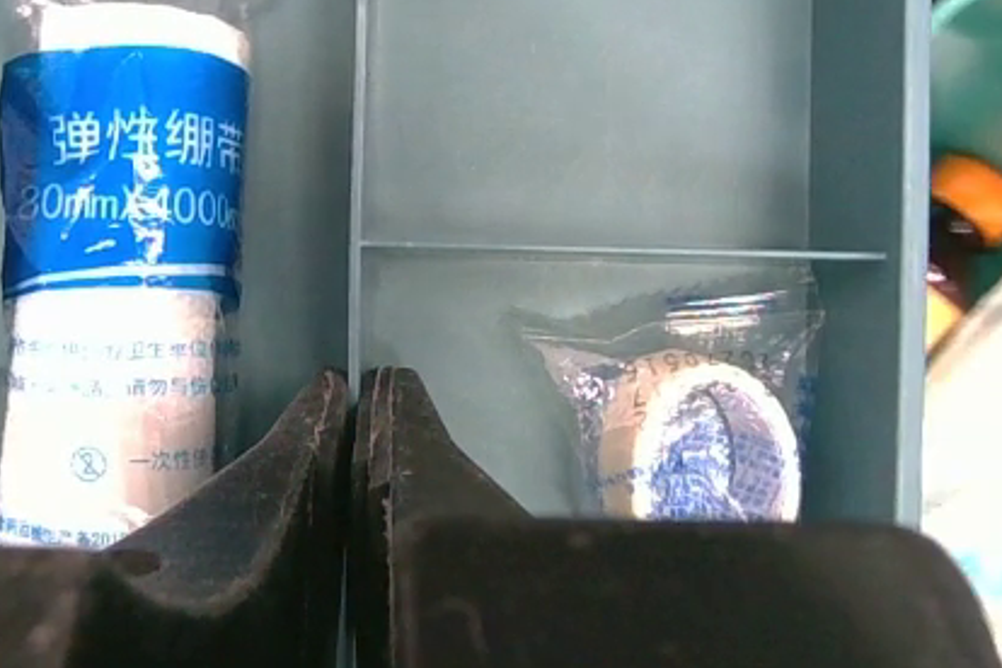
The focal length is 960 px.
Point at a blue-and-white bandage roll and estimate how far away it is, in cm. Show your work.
Pixel: (127, 98)
Endpoints: (2, 270), (234, 281)
Apparent size = √((234 - 2)² + (281 - 270)²) = 232 px
Physical size ≈ 3.2 cm
Depth = focal length × physical size / apparent size = 960 × 3.2 / 232 = 13.2 cm
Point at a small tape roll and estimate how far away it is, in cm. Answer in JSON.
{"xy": [717, 458], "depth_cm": 13.6}
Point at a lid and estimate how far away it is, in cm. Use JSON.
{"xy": [966, 182], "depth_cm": 29.2}
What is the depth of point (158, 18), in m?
0.128
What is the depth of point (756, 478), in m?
0.137
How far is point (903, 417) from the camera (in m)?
0.132
